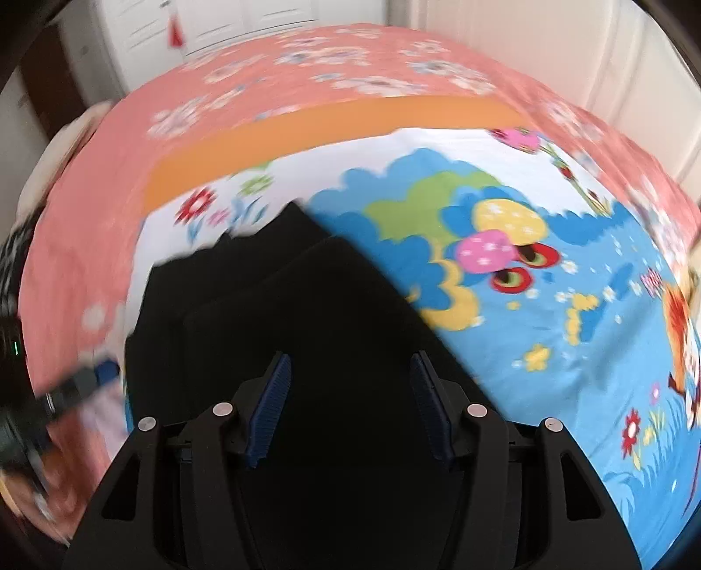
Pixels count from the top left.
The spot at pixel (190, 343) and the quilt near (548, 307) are 24 centimetres apart.
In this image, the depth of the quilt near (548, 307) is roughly 17 centimetres.
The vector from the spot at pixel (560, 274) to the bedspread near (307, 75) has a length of 58 centimetres.
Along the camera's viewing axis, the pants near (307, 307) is 13 centimetres out.
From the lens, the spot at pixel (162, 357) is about 12 centimetres away.
